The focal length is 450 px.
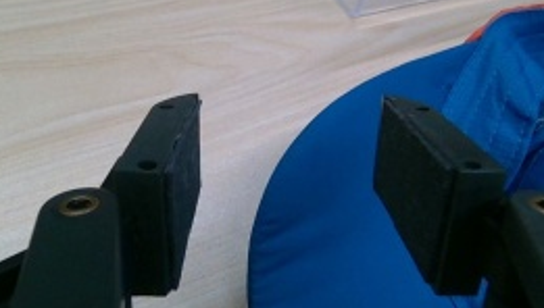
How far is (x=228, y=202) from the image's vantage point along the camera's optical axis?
0.168 meters

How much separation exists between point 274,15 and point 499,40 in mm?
109

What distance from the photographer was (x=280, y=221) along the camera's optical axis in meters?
0.139

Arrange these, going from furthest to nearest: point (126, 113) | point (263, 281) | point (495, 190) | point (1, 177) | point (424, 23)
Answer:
point (424, 23) > point (126, 113) > point (1, 177) > point (263, 281) > point (495, 190)

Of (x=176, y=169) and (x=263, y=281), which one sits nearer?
(x=176, y=169)

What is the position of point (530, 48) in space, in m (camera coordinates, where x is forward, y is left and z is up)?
(0.197, -0.112, 0.046)

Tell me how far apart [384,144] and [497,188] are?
3.2cm

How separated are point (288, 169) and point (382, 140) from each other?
0.122ft

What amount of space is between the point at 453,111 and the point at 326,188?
2.29 inches

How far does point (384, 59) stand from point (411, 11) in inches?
1.86

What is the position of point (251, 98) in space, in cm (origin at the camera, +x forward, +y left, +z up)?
(19.8, 0.9, 2.4)

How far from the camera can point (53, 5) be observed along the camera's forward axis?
0.214m

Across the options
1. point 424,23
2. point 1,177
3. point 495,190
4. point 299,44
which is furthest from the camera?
point 424,23

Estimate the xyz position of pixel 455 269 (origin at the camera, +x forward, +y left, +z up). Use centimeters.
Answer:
(8.3, -3.3, -2.1)

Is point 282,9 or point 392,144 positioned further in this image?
point 282,9

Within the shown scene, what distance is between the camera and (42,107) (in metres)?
0.179

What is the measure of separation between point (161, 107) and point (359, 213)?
74 millimetres

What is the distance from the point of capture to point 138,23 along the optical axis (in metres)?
0.215

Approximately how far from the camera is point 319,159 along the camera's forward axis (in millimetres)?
139

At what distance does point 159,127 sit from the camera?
0.303 ft

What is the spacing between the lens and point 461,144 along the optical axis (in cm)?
8.6

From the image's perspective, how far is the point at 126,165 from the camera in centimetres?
7.8

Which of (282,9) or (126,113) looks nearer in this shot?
(126,113)
